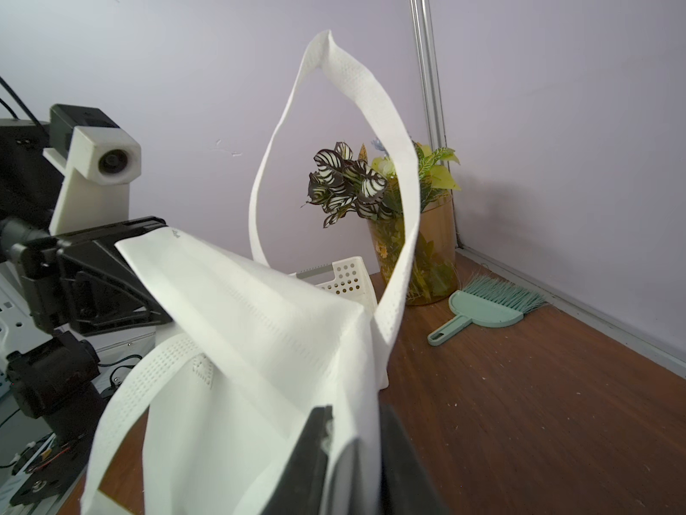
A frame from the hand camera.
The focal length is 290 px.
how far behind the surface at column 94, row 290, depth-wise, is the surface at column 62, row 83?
348 millimetres

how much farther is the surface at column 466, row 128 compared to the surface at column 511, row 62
146 millimetres

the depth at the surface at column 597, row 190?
377 millimetres

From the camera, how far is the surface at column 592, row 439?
272 millimetres

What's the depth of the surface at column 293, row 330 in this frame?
125 millimetres

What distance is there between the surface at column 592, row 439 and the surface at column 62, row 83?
941 millimetres

